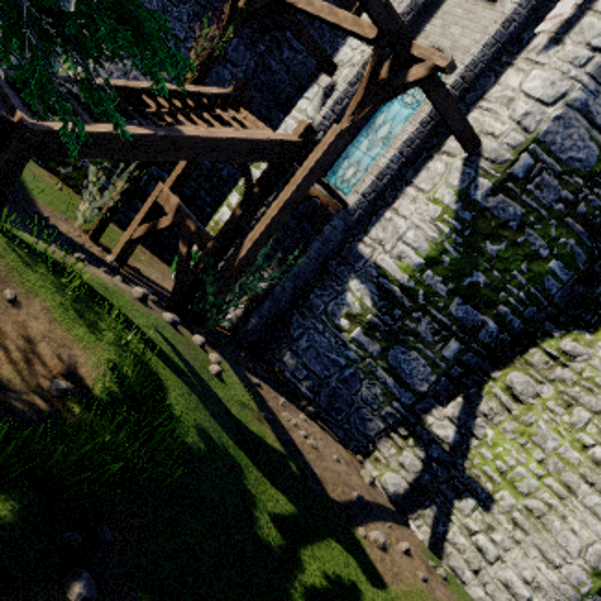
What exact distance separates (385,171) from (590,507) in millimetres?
8838

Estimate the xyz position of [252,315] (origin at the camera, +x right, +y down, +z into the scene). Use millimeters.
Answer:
(-1433, 494, 16999)

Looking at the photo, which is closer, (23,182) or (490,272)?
(490,272)

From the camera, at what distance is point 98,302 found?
9.24m

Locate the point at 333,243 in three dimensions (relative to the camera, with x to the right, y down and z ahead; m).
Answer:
(0.73, -1.33, 15.95)

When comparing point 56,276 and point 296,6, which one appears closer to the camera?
point 56,276

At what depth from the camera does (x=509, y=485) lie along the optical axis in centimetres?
1392

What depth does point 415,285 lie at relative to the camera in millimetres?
15067

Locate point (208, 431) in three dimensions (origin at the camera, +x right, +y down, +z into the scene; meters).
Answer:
(-1.47, 2.08, 9.05)

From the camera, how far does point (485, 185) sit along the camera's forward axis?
1481 centimetres

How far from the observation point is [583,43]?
14.6m

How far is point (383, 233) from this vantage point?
15.7 m

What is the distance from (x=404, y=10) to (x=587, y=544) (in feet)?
44.2

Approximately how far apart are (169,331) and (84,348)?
103 inches

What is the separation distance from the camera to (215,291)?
511 inches

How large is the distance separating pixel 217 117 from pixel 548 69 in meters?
7.16

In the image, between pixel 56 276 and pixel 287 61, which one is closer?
pixel 56 276

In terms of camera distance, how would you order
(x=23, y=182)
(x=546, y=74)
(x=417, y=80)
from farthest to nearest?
(x=23, y=182), (x=546, y=74), (x=417, y=80)

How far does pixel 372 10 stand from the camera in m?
11.6

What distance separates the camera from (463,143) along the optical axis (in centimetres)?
1468

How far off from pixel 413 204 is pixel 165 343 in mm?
7876

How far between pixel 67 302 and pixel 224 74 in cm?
1443

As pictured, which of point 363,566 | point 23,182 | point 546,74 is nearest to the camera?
point 363,566
